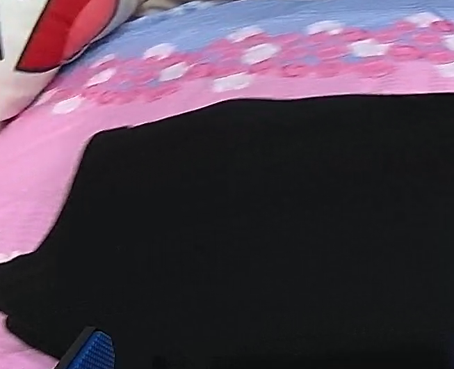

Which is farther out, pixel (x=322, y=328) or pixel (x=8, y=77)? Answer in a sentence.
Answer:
I think pixel (x=8, y=77).
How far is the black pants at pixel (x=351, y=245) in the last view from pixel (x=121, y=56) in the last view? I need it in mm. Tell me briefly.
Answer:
Around 412 mm, point to point.
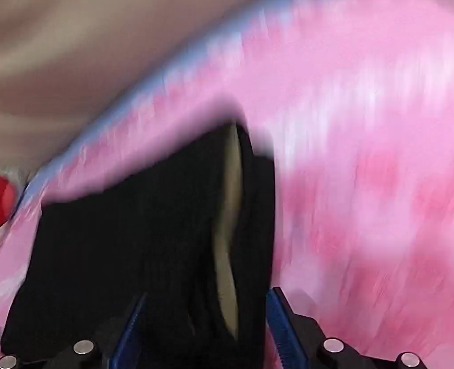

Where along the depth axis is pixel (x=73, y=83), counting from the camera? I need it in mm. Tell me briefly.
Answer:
About 483 mm from the camera.
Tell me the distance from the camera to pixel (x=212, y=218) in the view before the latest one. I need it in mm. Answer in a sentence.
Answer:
I'd estimate 218 mm.
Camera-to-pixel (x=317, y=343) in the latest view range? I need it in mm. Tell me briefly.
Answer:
About 75 mm from the camera.
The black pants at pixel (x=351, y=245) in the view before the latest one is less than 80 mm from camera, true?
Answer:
nope
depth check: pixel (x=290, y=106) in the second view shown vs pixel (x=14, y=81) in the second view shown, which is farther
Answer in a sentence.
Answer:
The more distant is pixel (x=14, y=81) in the second view shown.
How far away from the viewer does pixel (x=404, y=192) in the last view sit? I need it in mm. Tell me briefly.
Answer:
155 mm, roughly.
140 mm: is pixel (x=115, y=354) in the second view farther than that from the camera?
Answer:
nope
